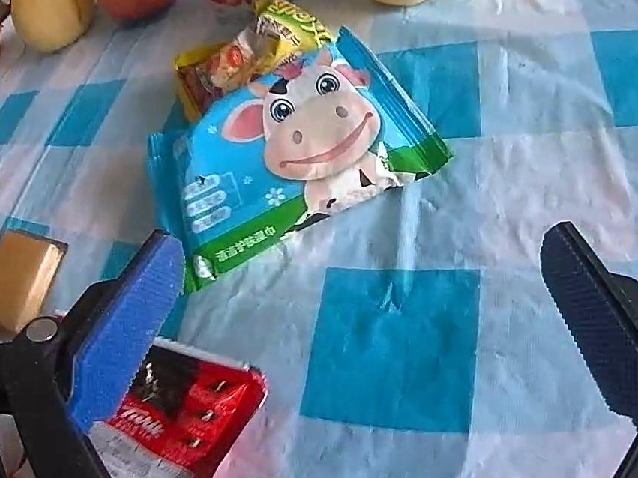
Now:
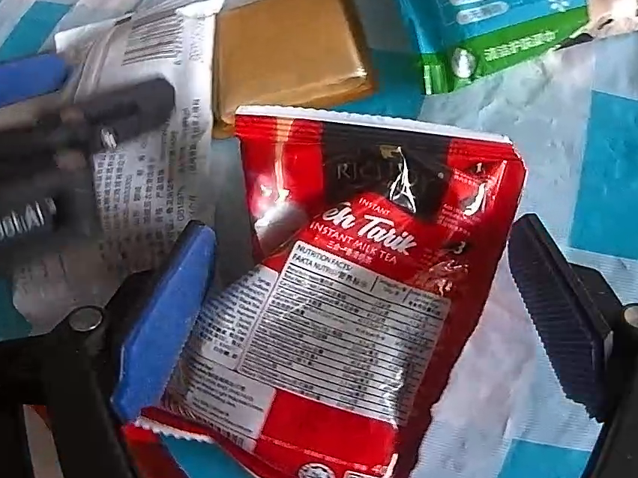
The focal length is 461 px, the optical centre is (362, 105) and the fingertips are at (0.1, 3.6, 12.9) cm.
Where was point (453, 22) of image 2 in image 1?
[190, 231]
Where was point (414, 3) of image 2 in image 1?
[168, 213]
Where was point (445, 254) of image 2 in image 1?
[184, 444]
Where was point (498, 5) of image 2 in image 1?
[224, 210]
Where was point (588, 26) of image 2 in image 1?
[311, 211]
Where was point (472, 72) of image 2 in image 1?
[212, 272]
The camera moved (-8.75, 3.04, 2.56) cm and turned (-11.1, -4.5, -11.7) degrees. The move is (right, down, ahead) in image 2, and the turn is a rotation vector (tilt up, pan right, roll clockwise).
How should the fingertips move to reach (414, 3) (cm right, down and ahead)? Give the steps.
In image 1: (168, 213)
Lens distortion: too large to triangulate
Depth by eye ≈ 15.9 cm
Right of the camera = (x - centre x) × depth / focal length = (414 - 362) × 15.9 / 461 = 1.8 cm
Down from the camera = (y - centre y) × depth / focal length = (3 - 105) × 15.9 / 461 = -3.5 cm
From the fingertips = (right, down, depth) - fingertips = (1.8, -3.5, 15.9) - (0.1, 3.6, 12.9) = (1.7, -7.1, 3.0) cm
Between the fingers? no
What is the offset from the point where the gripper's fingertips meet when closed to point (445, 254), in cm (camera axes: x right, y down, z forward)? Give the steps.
In image 1: (184, 444)
Lens distortion: too large to triangulate
Depth by eye ≈ 11.0 cm
Right of the camera ≈ 2.1 cm
Down from the camera ≈ 3.7 cm
From the fingertips = (right, down, depth) - fingertips = (2.1, 3.7, 11.0) - (0.1, 3.6, 12.9) = (2.0, 0.1, -1.9) cm
Between the fingers? yes
